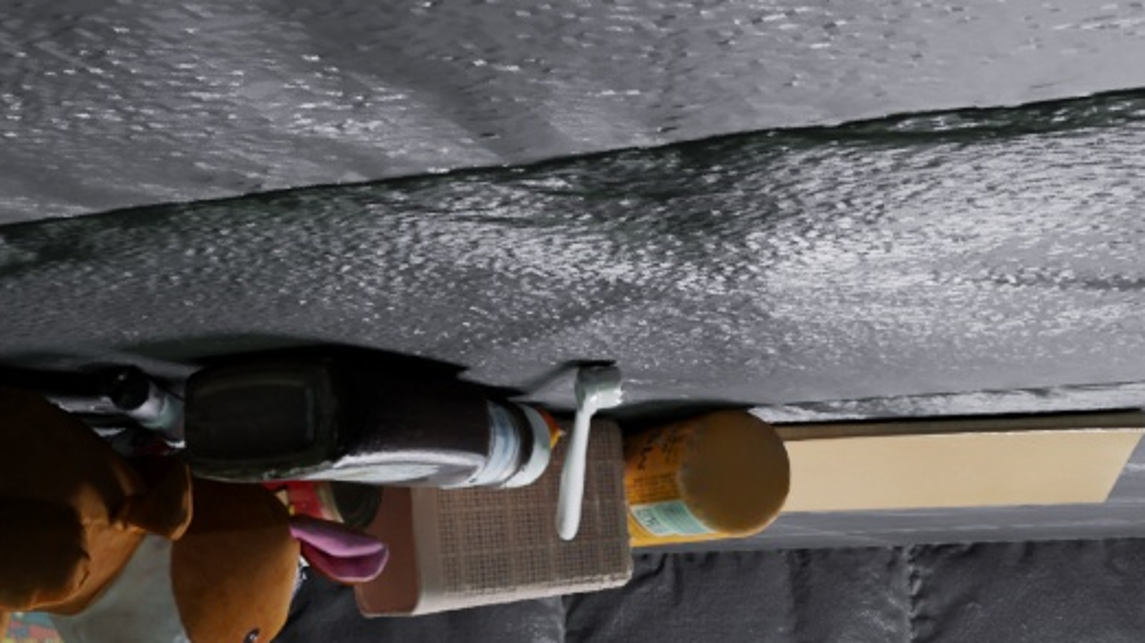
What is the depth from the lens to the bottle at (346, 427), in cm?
76.6
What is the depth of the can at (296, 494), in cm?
91.0
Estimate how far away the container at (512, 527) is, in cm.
93.9
